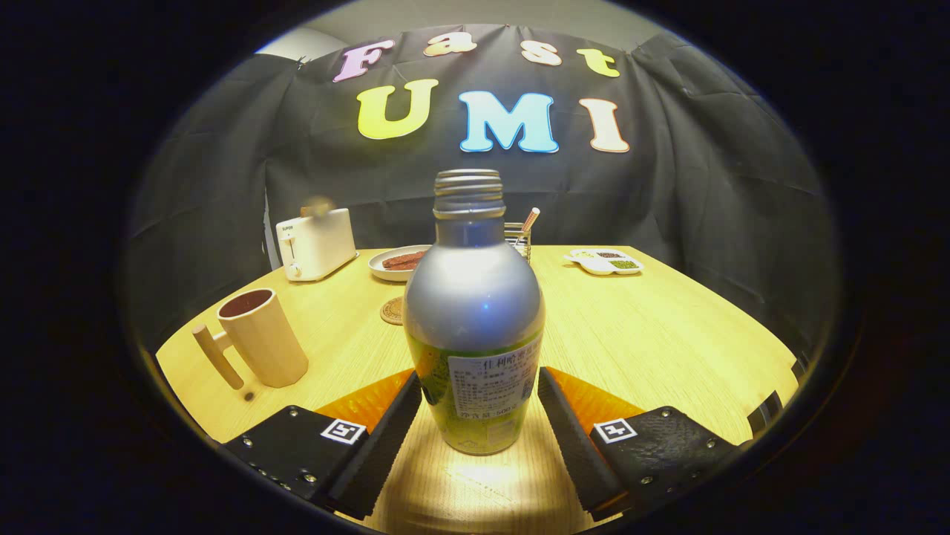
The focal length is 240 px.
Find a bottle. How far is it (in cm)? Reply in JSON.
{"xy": [475, 319], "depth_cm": 8.4}
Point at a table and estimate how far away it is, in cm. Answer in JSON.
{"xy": [667, 334], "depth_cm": 22.4}
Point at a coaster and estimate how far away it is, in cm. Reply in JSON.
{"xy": [393, 310], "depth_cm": 33.6}
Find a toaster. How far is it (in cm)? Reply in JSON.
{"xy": [316, 242], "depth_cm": 46.5}
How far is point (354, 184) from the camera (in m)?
0.747
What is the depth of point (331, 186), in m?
0.745
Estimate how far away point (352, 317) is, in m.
0.322
